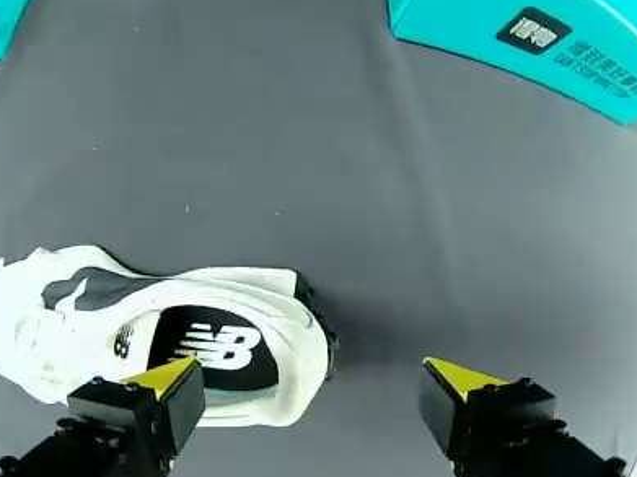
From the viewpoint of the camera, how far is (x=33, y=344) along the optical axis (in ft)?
0.476

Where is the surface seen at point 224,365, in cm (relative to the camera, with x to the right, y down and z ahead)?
(-6.0, 8.1, 20.2)

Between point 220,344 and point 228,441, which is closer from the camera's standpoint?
point 220,344

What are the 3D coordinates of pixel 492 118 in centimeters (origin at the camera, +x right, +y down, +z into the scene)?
(16.1, -11.1, 27.3)

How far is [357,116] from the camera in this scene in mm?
253

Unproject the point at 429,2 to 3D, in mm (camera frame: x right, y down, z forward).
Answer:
(85, -180, 206)

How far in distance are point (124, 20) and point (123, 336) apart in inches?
10.53

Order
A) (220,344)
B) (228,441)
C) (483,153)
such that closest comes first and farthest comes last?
1. (220,344)
2. (228,441)
3. (483,153)

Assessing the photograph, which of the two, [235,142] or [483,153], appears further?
[483,153]

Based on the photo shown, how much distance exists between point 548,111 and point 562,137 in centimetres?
3.2

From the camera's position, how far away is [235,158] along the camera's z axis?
24.0cm

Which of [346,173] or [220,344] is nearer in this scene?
[220,344]

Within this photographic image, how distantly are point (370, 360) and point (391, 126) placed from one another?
0.185 meters

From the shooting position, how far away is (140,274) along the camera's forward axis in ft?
0.747

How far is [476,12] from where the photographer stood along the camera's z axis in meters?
0.204

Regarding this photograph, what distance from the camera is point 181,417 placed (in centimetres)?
9.0

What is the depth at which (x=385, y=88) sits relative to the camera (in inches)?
10.12

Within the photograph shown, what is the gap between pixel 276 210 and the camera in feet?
0.799

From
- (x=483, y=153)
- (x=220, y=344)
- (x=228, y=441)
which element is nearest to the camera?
(x=220, y=344)

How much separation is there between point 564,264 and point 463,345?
0.474 ft

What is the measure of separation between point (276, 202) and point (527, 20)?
0.253 m

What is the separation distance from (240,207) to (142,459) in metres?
0.193

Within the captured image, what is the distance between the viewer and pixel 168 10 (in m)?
0.231
